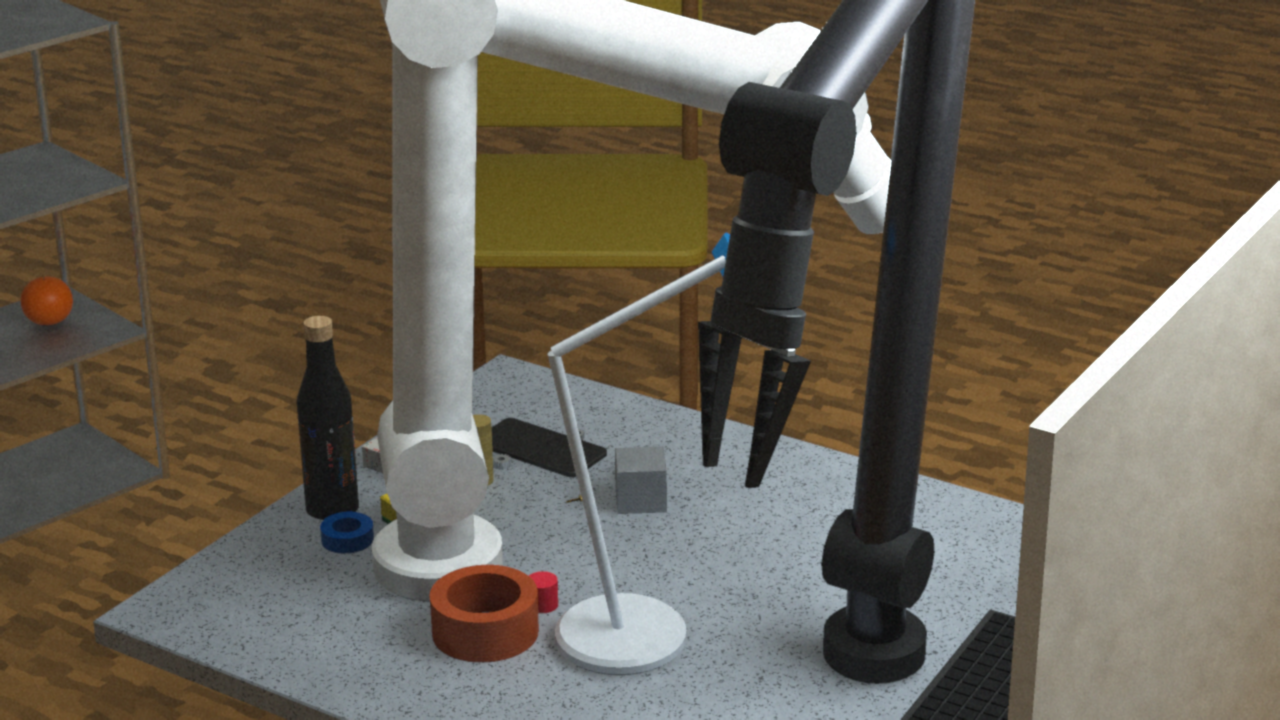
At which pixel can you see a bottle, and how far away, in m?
[325,428], 2.570 m

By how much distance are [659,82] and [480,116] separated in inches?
70.02

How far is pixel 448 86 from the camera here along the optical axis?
224.8 cm

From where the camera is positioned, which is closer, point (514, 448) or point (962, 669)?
point (962, 669)

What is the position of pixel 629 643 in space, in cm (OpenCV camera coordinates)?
(-1.1, 28.5, 236.4)

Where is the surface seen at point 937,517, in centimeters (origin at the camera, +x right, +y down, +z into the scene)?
(33.0, 17.5, 261.5)

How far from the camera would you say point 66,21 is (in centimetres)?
364.5

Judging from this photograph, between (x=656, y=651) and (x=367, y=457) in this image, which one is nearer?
(x=656, y=651)

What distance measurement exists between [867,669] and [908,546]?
5.41 inches

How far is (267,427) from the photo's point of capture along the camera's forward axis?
13.624 ft

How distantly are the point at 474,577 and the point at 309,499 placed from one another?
0.28 metres

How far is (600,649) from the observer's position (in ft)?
7.73

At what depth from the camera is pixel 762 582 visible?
249.8 centimetres

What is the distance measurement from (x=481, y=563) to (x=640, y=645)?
0.703 feet

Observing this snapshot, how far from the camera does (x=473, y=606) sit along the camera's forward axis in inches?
96.24

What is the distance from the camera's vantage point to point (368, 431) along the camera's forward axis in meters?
4.14

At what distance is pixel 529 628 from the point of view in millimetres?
2382

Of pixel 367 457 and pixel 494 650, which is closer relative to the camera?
pixel 494 650
